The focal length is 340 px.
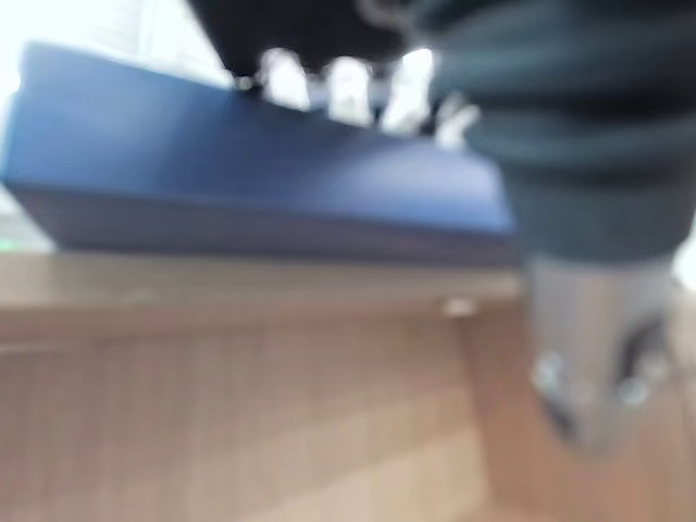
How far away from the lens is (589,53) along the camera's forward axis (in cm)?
6.8

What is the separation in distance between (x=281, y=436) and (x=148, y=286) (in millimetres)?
303

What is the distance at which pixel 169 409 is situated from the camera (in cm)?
32.9

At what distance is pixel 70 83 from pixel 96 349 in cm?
29.5

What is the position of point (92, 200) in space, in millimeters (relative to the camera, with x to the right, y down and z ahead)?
(-71, -22, 93)

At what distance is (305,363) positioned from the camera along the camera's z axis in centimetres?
41.3

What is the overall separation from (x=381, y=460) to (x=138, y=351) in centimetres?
31.0

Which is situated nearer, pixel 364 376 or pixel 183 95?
pixel 183 95

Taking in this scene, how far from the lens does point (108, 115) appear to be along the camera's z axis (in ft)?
0.309

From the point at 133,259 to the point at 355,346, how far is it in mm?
353

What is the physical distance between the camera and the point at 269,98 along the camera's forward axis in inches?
4.48

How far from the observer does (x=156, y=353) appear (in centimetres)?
33.5

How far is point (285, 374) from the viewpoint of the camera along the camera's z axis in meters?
0.397

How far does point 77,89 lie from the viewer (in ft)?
0.299

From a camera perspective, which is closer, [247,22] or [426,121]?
[247,22]

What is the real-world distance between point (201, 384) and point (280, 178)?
11.89 inches

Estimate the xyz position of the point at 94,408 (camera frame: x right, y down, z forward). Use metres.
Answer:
(-0.230, 0.113, 0.300)

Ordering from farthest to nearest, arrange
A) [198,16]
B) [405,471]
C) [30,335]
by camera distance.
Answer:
[405,471]
[30,335]
[198,16]

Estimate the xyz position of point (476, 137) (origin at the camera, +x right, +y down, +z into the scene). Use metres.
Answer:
(0.034, -0.040, 0.096)

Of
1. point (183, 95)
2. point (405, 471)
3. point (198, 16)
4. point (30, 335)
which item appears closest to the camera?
point (198, 16)

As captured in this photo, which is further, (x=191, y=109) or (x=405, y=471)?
(x=405, y=471)

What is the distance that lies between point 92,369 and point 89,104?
29.9 cm

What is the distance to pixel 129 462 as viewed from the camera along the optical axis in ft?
0.994
